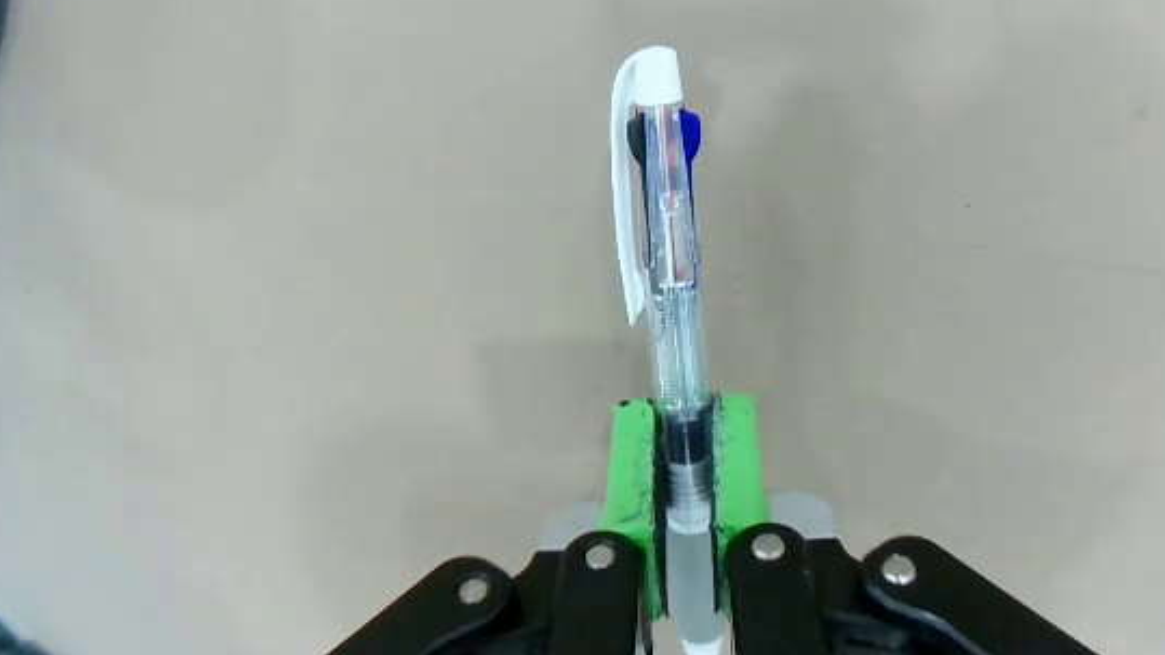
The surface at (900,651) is 7.9 cm above the table.
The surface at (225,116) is 0.0 cm above the table.
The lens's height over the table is 14.8 cm.
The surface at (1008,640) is 8.5 cm above the table.
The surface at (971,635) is 8.3 cm above the table.
